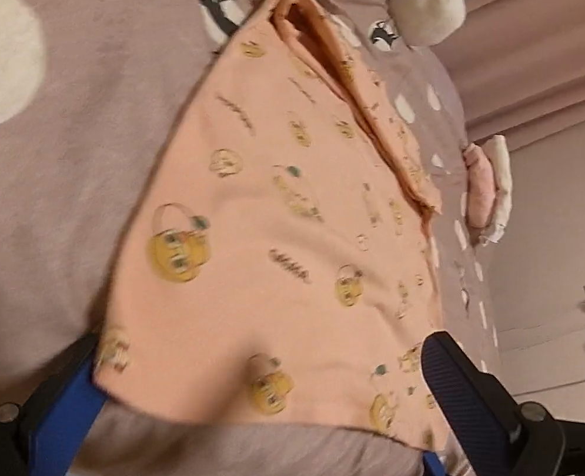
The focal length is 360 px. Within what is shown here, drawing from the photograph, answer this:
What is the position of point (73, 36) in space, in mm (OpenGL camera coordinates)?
(-86, 81, -108)

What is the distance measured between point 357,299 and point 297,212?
0.072 m

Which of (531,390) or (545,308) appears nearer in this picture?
(531,390)

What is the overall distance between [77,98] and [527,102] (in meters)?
1.944

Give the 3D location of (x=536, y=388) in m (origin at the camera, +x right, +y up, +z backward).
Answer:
(0.888, -0.543, -1.002)

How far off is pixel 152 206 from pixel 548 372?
1.417m

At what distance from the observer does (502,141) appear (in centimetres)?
84.8

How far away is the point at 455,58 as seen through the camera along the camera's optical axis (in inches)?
53.87

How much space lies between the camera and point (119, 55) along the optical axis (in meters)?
0.126

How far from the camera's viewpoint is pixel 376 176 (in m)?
0.340

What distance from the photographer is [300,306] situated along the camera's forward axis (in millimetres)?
178

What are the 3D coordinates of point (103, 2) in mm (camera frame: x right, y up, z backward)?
(-86, 109, -123)

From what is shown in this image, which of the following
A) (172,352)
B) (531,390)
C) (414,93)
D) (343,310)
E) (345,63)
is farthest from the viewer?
(531,390)

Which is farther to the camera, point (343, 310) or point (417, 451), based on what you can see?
point (417, 451)

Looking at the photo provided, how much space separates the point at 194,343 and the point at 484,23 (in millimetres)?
1684

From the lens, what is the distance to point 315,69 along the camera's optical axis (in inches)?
12.08

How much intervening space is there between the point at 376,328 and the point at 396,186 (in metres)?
0.210

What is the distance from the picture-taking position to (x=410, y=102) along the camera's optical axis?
68.3 cm

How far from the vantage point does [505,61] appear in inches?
51.51

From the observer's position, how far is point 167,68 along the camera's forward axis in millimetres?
149

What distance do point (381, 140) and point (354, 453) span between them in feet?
1.000

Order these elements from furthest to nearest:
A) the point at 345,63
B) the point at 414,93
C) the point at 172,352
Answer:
the point at 414,93
the point at 345,63
the point at 172,352

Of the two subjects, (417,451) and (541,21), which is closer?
(417,451)
